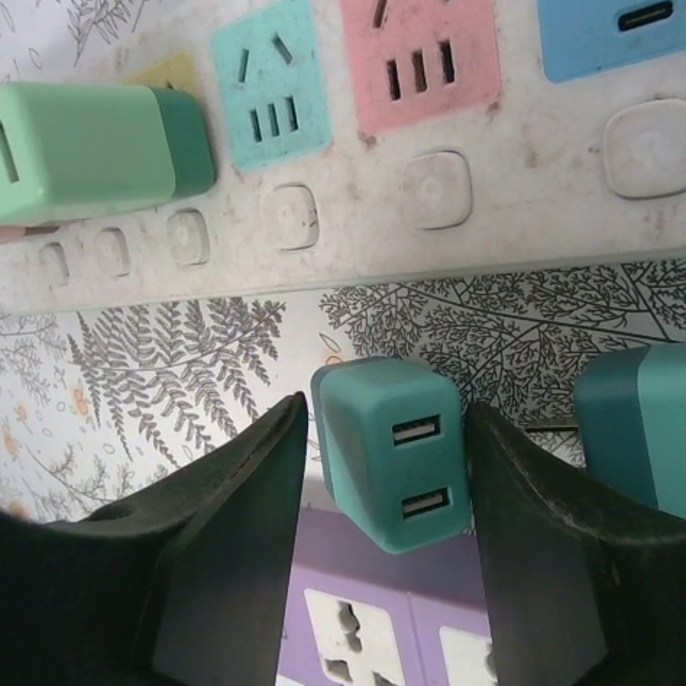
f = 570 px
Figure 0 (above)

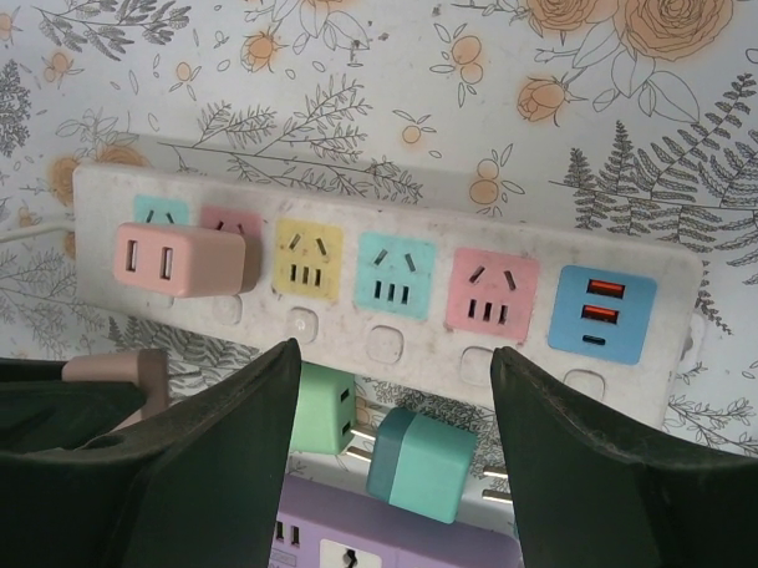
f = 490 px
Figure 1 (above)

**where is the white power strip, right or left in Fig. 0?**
Right

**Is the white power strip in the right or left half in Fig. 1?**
Right

